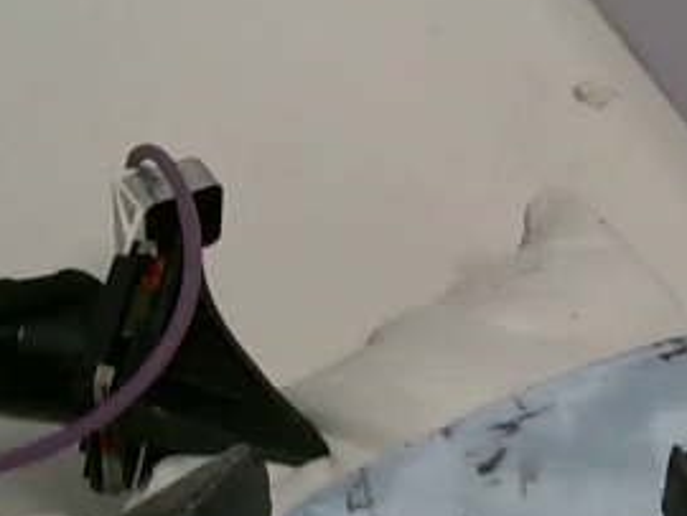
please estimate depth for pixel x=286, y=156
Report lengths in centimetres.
66.9 cm
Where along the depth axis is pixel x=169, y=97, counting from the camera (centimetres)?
68.7 cm
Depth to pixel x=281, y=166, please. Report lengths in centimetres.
66.5 cm
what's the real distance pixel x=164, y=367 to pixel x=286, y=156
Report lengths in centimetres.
27.7 cm
